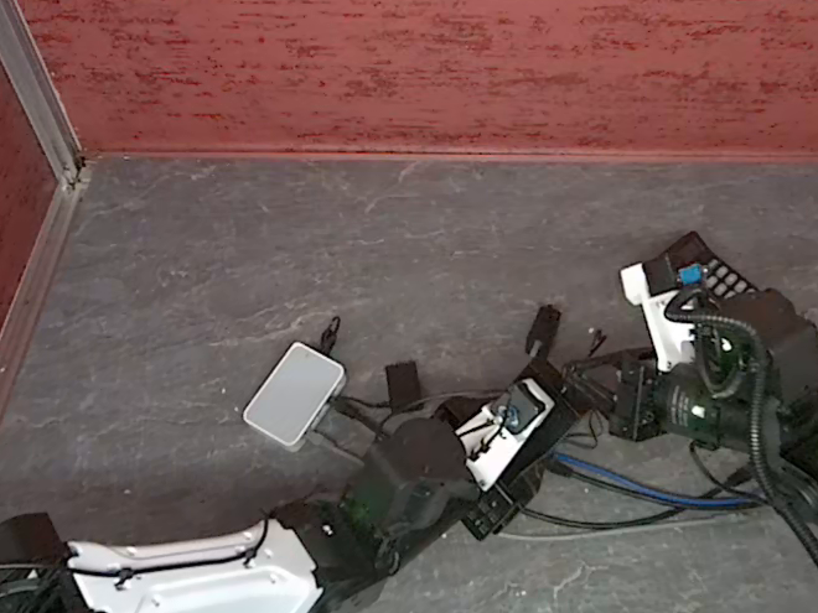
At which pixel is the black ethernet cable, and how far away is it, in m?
(346, 403), 0.980 m
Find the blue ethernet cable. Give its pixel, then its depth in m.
(591, 469), 0.947 m
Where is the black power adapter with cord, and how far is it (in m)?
(402, 379), 1.007 m
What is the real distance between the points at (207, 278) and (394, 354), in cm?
26.2
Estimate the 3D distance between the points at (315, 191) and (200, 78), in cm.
20.8
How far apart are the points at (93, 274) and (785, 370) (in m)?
0.851
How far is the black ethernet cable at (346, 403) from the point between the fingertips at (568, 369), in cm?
29.2
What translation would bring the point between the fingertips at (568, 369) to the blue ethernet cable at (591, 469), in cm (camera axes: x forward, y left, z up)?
14.9, -4.3, -12.7
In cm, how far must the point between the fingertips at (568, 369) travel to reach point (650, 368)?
10.7
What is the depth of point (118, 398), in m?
1.000
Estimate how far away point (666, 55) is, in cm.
113.4
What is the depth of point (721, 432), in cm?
67.7
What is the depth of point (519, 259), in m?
1.139
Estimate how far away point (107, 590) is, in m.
0.477
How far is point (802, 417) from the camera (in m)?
0.633
